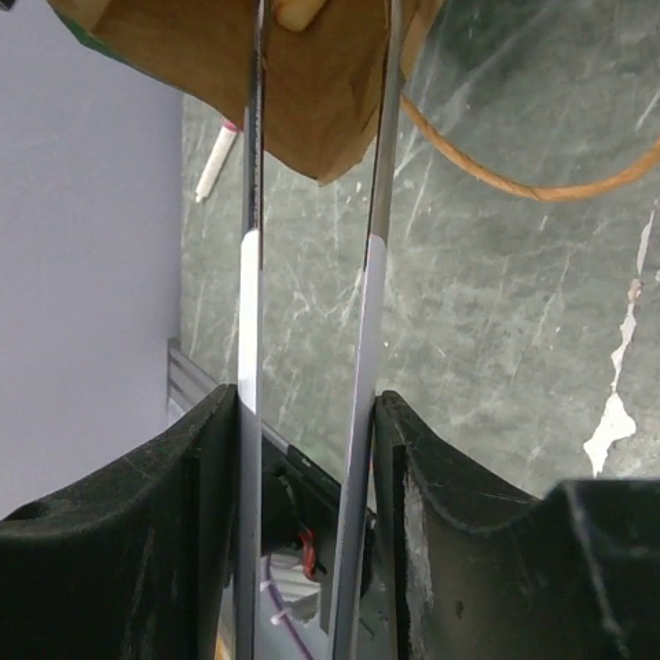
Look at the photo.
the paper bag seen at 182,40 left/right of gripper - left
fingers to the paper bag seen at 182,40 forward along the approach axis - 15.1 cm
